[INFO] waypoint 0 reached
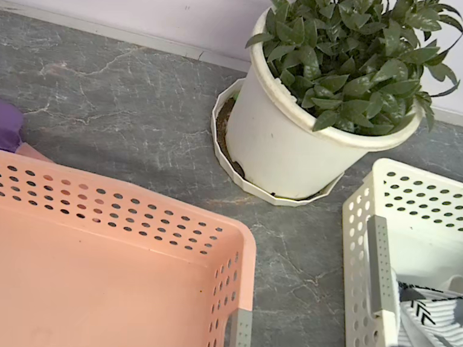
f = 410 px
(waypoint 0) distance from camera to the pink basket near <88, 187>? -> approx. 32.9 centimeters
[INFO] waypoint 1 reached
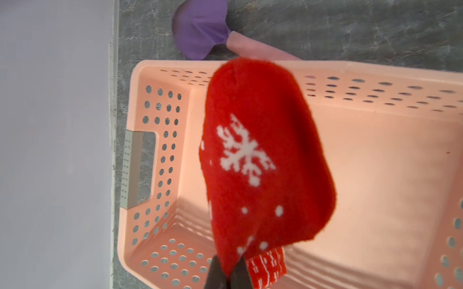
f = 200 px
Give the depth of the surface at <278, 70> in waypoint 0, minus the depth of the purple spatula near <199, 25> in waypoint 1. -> 12.6 centimeters
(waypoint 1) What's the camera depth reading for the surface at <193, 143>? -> approx. 27.0 centimeters
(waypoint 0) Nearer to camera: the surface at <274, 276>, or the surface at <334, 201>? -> the surface at <274, 276>
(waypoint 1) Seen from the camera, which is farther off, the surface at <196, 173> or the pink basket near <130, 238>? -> the surface at <196, 173>
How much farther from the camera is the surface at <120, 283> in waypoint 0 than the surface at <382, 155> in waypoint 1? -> 17.7 centimeters
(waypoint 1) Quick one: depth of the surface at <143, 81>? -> approx. 20.2 centimeters
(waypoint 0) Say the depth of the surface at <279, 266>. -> approx. 43.8 centimeters
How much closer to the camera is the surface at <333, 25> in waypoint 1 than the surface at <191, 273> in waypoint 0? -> 18.9 centimeters
